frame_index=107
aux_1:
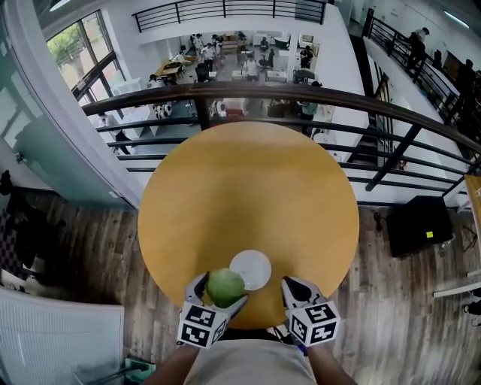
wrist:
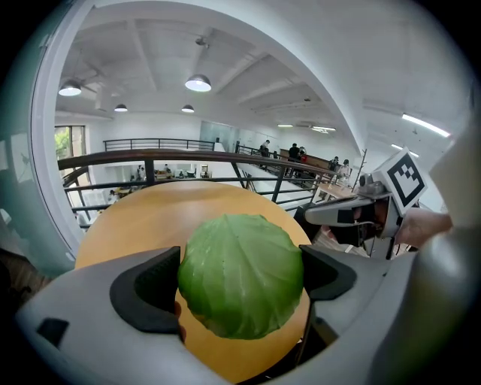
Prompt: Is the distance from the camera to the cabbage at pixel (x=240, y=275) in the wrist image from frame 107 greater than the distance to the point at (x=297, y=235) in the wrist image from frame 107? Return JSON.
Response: {"value": false}

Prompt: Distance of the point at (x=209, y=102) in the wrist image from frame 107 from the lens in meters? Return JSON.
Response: {"value_m": 4.90}

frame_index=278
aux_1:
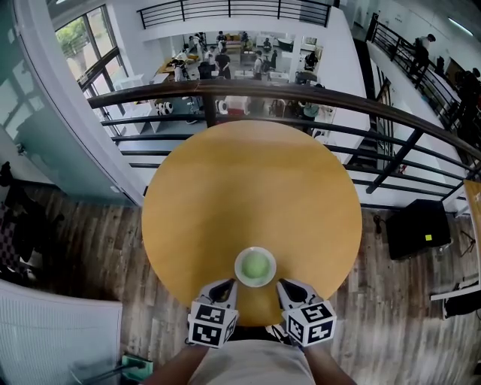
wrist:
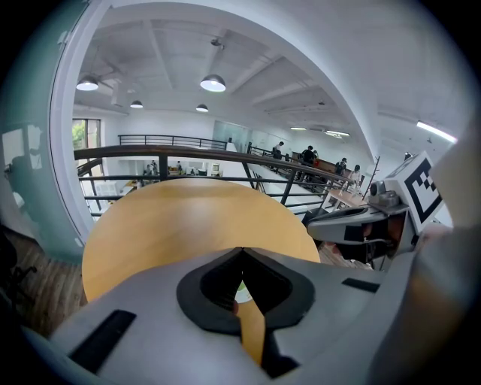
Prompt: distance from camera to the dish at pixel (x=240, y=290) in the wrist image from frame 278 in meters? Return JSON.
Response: {"value_m": 0.23}

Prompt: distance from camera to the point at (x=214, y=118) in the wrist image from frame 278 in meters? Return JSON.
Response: {"value_m": 5.43}

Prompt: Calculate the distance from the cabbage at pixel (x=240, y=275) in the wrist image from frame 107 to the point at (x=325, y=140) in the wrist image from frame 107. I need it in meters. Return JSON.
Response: {"value_m": 7.24}

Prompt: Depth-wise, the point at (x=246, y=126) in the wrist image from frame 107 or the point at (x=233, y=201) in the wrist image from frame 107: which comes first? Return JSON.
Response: {"value": "point at (x=233, y=201) in the wrist image from frame 107"}

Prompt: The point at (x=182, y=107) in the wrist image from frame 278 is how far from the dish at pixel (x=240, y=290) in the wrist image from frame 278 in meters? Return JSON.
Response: {"value_m": 6.73}

